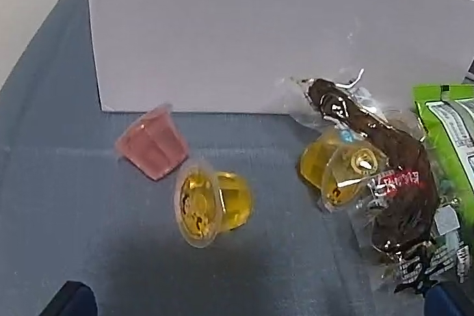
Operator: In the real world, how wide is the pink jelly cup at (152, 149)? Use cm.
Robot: 3.7 centimeters
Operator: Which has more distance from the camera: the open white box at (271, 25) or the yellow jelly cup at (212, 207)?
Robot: the open white box
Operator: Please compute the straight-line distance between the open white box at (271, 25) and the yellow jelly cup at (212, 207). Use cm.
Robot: 12.0 centimeters
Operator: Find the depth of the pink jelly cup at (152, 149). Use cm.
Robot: 22.9 centimeters
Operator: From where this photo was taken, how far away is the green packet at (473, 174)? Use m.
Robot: 0.236 meters
